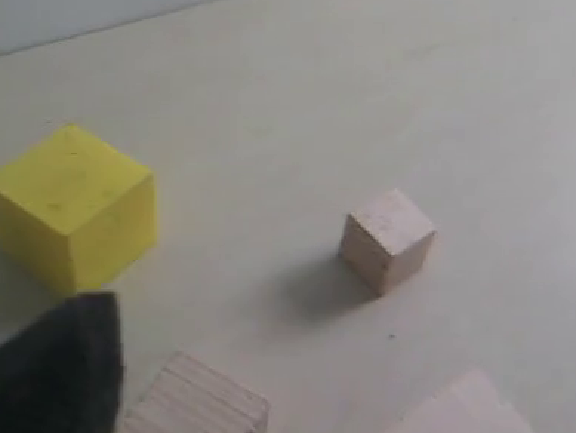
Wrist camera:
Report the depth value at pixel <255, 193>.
19.1 in

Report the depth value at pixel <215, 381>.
13.4 in

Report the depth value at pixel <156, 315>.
16.4 in

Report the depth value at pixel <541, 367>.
16.4 in

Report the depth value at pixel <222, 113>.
21.0 in

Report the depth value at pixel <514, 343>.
16.8 in

